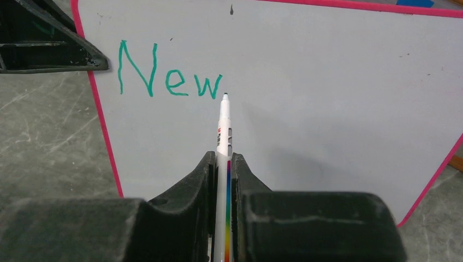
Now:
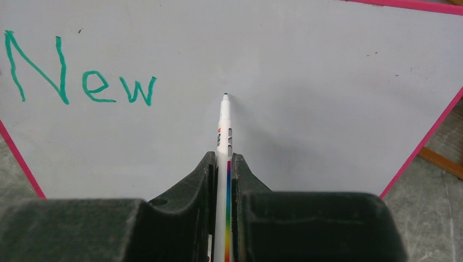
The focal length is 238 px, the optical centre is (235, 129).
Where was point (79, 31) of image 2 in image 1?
[171, 39]
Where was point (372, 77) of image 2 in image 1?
[405, 76]
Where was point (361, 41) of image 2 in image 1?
[394, 44]
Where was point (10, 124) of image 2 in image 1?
[108, 112]
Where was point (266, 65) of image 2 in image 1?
[311, 65]
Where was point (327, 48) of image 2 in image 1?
[363, 50]
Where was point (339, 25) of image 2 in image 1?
[374, 31]
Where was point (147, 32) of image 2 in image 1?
[220, 39]
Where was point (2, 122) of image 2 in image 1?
[103, 110]
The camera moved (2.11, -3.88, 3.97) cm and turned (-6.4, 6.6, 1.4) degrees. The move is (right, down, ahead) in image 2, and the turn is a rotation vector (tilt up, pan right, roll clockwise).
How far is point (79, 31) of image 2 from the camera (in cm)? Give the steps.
Match in image 1: (171, 39)
Lens distortion: small
Without the rotation = (171, 39) rotated by (6.4, -6.6, -1.4) degrees = (133, 5)
Parallax in x = 133 - 79 = 54 px
Pixels from centre = 133 - 235 = -102 px
Depth = (focal length × move right - pixels from centre × move ahead) / parallax = (238 × 2.11 - (-102) × 3.97) / 54 = (502.18 - (-404.94)) / 54 = 907.12 / 54 = 16.8 cm
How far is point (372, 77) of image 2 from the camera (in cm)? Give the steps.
Match in image 1: (405, 76)
Lens distortion: small
Without the rotation = (405, 76) rotated by (6.4, -6.6, -1.4) degrees = (369, 48)
Parallax in y = 48 - 77 = -29 px
Pixels from centre = 48 - 129 = -81 px
Depth = (focal length × move down - pixels from centre × move ahead) / parallax = (238 × (-3.88) - (-81) × 3.97) / (-29) = (-923.44 - (-321.57)) / (-29) = -601.87 / (-29) = 20.8 cm
